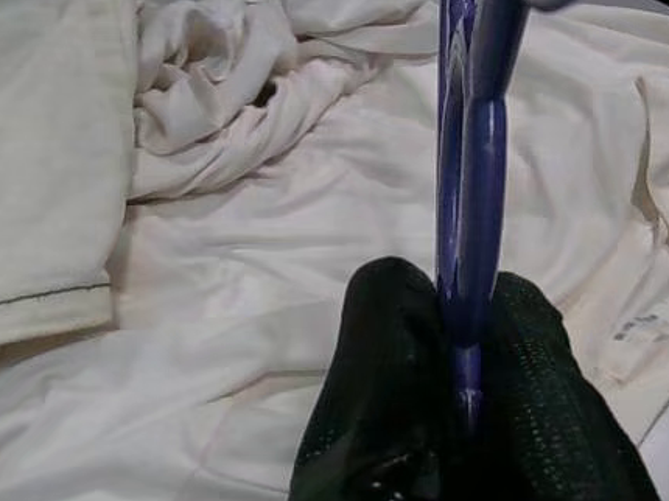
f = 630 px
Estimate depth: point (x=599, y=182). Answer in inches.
It's about 10.6 in away.
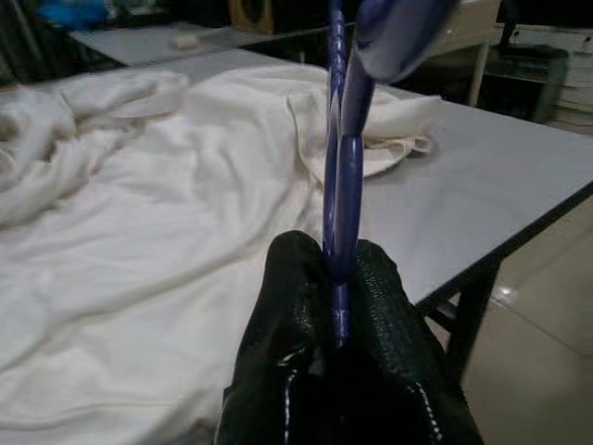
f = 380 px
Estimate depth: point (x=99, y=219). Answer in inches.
It's about 10.4 in away.
